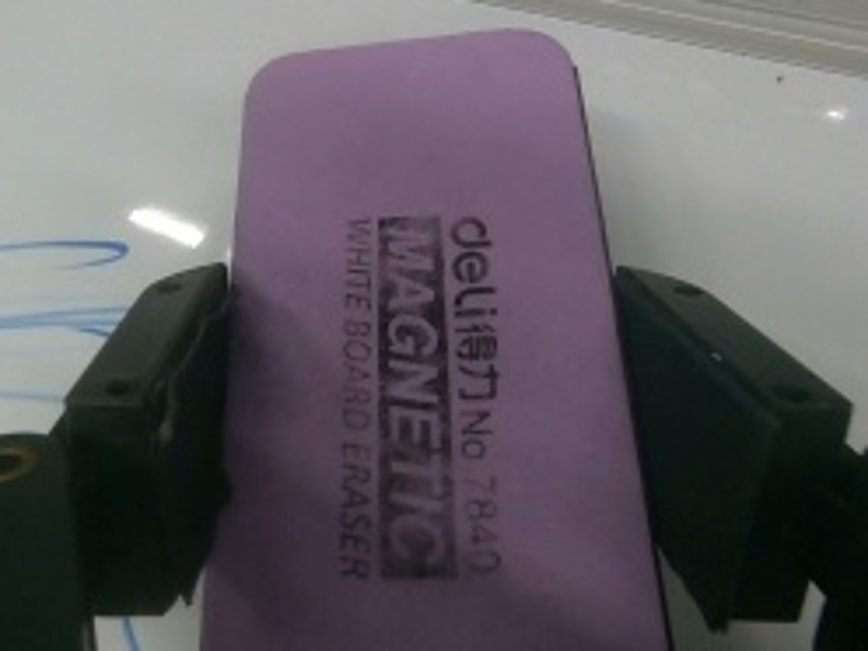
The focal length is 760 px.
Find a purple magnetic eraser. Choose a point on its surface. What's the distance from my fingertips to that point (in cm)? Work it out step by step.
Where the fingertips would meet: at (402, 331), depth ≈ 11.2 cm
Purple magnetic eraser: at (432, 565), depth ≈ 7.5 cm
Ahead = object depth - fingertip depth = 7.5 - 11.2 = -3.7 cm
Right of the fingertips ≈ 0.0 cm
Down from the fingertips ≈ 2.1 cm
Total distance = √(ahead² + right² + down²) = √((-3.7)² + 0.0² + 2.1²) = 4.3 cm
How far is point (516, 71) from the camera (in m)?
0.096
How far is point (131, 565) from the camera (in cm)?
7.0
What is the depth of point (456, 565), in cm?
7.5
